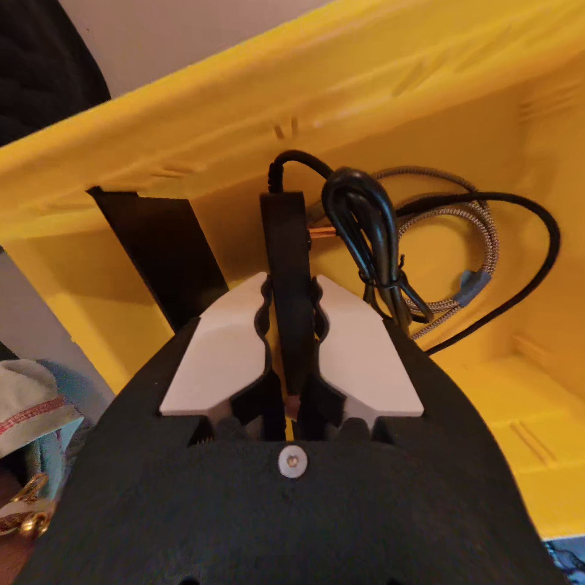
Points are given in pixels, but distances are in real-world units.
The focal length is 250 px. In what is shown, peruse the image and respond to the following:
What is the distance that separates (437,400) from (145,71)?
0.660 ft

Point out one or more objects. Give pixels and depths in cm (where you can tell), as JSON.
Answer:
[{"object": "black USB hub", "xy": [286, 253], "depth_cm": 11.9}, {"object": "braided cable", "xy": [468, 262]}, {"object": "black divider", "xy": [158, 246], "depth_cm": 11.1}, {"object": "yellow bin", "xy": [348, 95], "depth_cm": 7.9}]

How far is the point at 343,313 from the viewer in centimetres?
9.8

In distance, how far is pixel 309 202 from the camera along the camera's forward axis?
0.510 feet

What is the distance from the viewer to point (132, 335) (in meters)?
0.163

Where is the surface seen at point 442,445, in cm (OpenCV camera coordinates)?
(3.4, 3.5, 5.6)

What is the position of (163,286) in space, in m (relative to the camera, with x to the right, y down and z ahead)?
(-0.056, -0.003, 0.106)

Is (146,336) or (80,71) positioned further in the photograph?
(146,336)

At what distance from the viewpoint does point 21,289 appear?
0.182m

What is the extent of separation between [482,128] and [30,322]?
0.339 metres

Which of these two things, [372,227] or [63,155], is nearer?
[63,155]

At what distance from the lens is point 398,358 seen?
0.078 m

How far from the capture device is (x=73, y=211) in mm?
108

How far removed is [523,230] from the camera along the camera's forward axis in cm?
15.7

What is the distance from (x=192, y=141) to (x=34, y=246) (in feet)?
0.363

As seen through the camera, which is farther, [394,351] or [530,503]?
[530,503]

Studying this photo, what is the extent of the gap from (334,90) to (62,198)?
9.9 centimetres

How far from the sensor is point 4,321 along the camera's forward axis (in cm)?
19.3
